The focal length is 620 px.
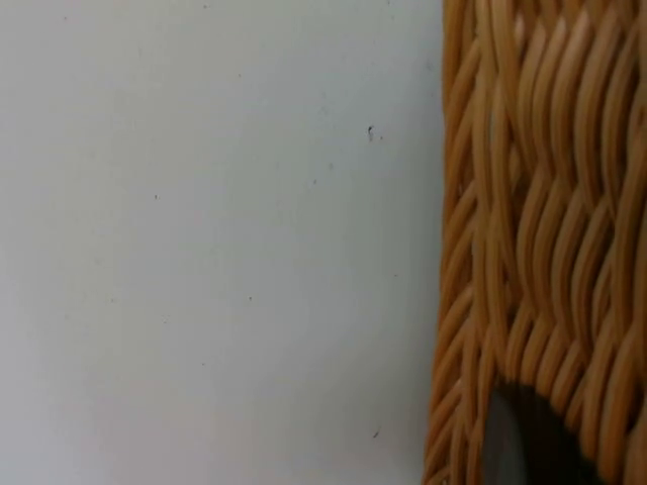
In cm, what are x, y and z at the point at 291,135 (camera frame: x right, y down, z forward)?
(-1.2, -4.0, 20.8)

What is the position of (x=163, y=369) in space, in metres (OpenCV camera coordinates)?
(-0.052, 0.037, 0.198)

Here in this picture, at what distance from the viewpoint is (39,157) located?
0.167 meters

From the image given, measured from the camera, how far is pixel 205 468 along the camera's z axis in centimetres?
21.4

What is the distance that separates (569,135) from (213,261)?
0.401ft

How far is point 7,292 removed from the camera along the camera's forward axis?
16.9cm

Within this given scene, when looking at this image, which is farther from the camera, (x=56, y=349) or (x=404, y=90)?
(x=404, y=90)

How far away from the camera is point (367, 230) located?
0.234 meters

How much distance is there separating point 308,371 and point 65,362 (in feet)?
0.284

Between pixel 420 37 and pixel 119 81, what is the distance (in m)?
0.110

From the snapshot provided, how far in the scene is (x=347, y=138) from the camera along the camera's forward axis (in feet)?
0.725

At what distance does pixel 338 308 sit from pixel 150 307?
7.2 centimetres

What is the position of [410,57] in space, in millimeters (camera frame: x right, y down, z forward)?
(30, -72, 227)

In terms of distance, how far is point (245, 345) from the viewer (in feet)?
0.701

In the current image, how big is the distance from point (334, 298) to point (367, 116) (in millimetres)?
68

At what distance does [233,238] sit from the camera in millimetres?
203

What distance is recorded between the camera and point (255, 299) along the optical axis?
0.697ft

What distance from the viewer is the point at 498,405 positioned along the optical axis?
0.111m

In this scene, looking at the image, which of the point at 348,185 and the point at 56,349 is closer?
the point at 56,349

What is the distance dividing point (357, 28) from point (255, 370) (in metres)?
0.123

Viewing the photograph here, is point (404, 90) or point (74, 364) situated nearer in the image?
point (74, 364)
